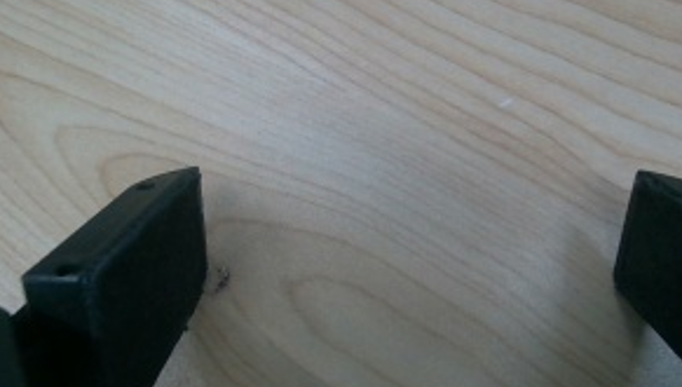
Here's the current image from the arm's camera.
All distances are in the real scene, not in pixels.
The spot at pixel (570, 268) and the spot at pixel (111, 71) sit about 114 mm from each other.
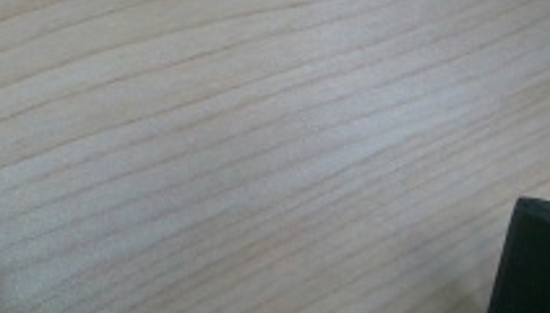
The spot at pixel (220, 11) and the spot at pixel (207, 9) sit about 3 mm from each other.
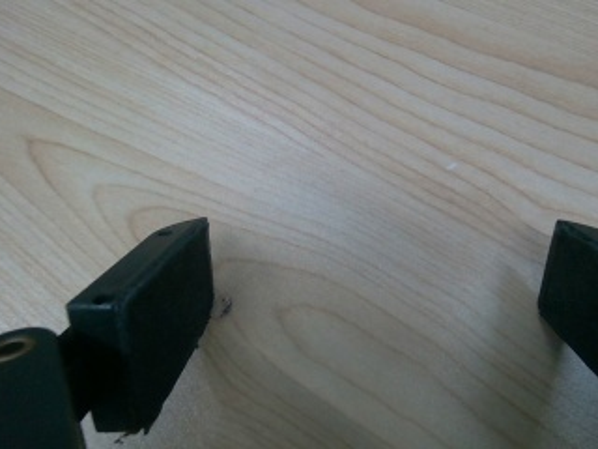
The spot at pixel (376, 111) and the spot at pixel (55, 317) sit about 106 mm from each other.
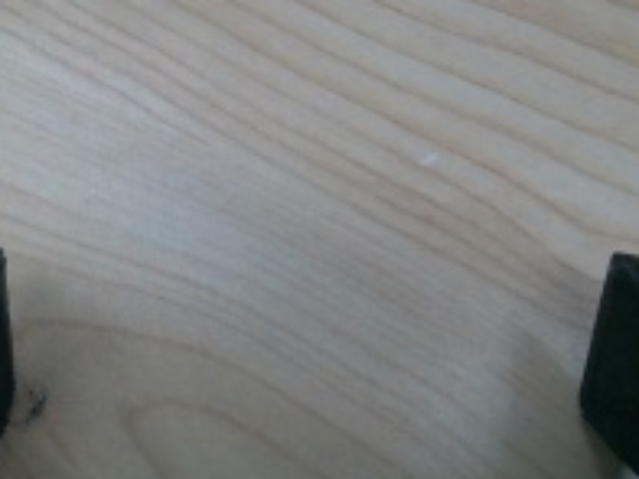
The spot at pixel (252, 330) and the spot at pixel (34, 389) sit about 33 mm from each other.
